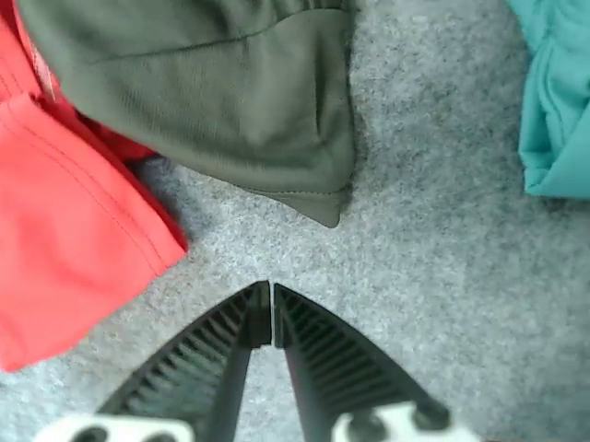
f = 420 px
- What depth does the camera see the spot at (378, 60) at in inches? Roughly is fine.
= 7
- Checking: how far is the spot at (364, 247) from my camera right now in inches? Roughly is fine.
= 7
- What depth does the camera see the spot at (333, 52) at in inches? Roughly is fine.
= 7
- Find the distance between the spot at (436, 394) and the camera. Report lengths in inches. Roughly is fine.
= 7
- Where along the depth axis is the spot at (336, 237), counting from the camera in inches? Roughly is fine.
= 8
